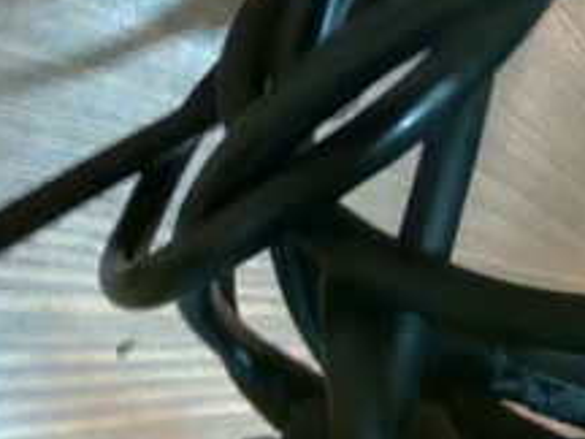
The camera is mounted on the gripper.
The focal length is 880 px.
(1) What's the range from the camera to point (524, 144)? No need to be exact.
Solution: I'd say 33 centimetres.
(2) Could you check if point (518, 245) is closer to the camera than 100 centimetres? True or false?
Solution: True.
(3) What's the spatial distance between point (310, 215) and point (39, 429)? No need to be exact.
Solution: ~17 centimetres
